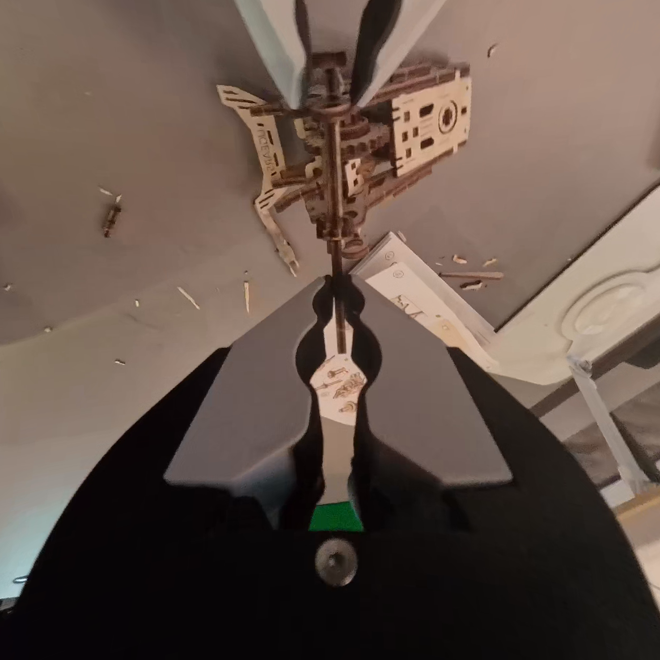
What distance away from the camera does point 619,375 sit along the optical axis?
18.11 inches

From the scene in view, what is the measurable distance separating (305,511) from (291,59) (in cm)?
46.8

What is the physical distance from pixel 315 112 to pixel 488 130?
127 millimetres

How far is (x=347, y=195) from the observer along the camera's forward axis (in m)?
0.143

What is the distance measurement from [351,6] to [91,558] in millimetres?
194

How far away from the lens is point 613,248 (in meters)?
0.275

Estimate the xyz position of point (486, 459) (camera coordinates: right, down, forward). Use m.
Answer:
(0.030, 0.024, 0.068)

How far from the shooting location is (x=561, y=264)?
0.283m

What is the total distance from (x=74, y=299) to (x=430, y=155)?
21.6cm

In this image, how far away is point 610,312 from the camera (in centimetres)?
32.6

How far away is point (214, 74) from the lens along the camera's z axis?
15.1 cm

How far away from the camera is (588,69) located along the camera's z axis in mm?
177

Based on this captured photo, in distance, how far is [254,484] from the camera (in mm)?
66

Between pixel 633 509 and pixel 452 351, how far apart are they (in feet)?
0.910

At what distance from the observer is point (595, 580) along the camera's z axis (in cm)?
5.2

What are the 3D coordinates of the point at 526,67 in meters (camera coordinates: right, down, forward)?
(0.100, -0.133, 0.171)

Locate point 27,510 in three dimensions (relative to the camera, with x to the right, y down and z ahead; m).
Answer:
(-0.305, 0.180, 0.385)

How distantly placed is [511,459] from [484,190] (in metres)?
0.199
